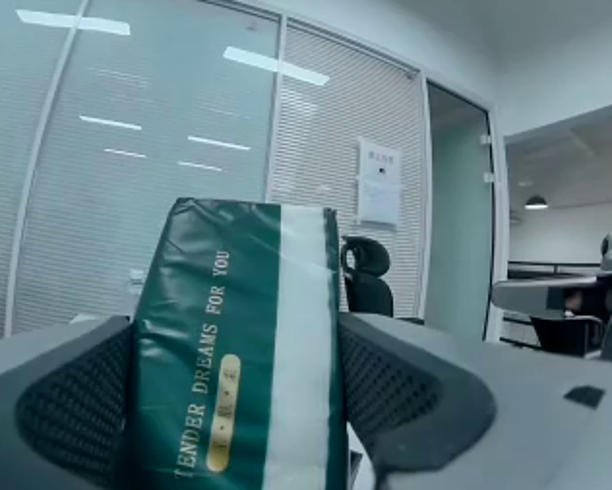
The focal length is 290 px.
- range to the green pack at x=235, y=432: 7.5 cm.
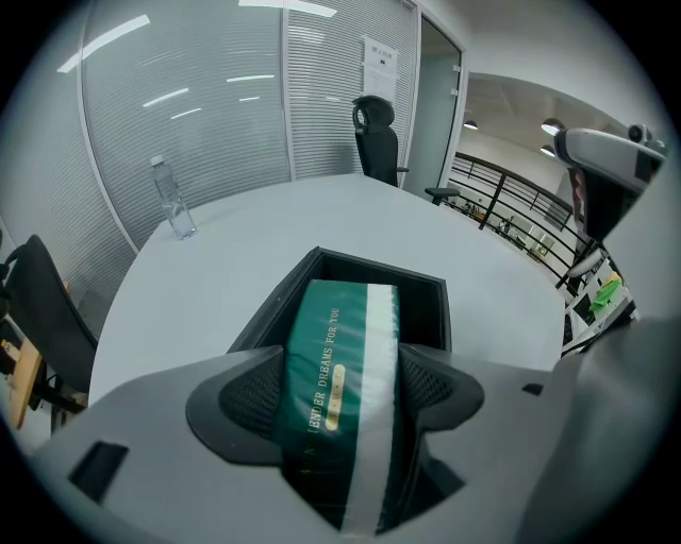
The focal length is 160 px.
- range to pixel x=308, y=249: 30.3 cm.
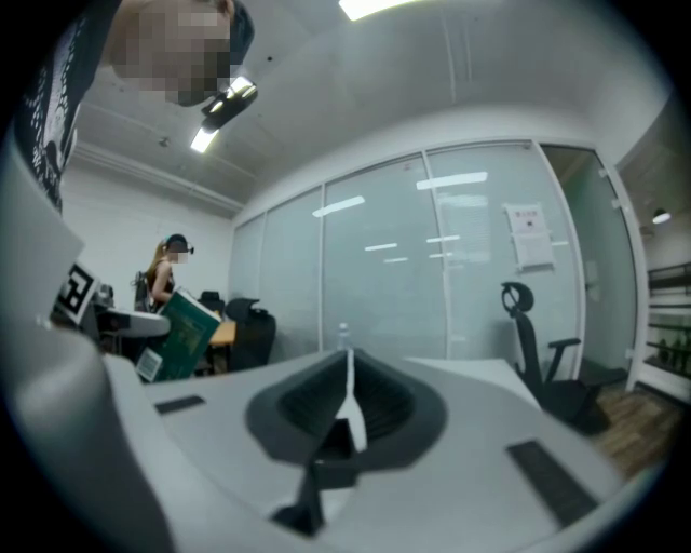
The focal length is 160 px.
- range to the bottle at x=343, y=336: 74.9 cm.
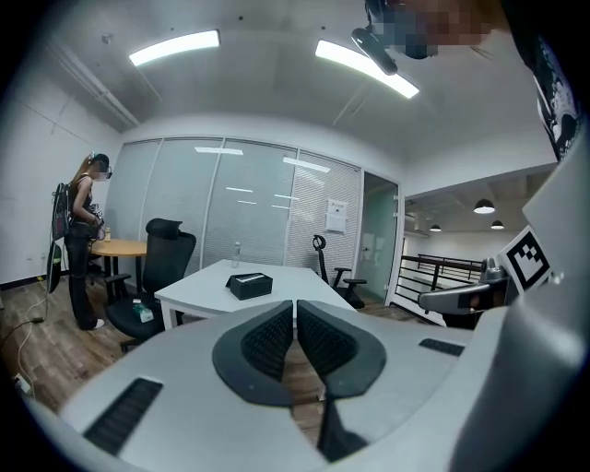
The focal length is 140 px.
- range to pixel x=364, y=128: 208.4 cm.
